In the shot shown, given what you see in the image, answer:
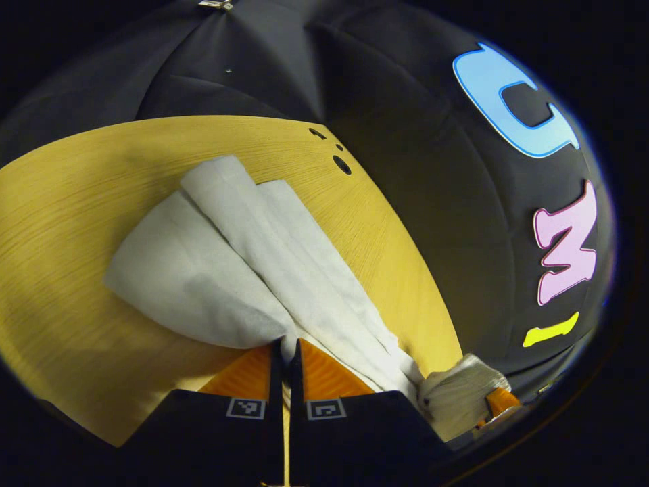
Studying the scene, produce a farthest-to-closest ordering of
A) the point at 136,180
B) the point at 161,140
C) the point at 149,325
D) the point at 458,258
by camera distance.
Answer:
the point at 458,258 > the point at 161,140 > the point at 136,180 > the point at 149,325

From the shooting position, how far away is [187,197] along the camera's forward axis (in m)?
0.131

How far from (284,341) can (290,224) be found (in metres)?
0.129

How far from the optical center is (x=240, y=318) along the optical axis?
0.121 meters

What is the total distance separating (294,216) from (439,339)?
56.7 cm

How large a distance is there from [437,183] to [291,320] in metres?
0.498

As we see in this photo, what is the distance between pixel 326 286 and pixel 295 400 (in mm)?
132

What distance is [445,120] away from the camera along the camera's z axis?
348 mm

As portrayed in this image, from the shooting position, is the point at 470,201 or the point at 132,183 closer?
the point at 132,183

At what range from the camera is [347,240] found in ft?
1.035

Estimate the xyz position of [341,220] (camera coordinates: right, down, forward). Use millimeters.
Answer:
(27, -40, 330)

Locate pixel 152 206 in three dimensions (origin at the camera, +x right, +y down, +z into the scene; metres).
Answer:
(-0.125, -0.033, 0.120)

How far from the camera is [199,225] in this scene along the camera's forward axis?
0.426 feet

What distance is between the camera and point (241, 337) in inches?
4.57

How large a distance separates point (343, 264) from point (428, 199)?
15.67 inches

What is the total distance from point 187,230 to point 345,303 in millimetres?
160

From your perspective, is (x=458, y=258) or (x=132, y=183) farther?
(x=458, y=258)

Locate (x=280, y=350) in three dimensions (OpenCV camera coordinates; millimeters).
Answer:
(-24, 73, 114)

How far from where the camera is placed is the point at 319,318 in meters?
0.169

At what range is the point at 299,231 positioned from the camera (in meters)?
0.219

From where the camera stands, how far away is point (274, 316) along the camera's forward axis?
0.458 ft

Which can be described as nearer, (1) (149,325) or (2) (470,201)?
(1) (149,325)

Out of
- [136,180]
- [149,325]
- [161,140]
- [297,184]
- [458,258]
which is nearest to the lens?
[149,325]
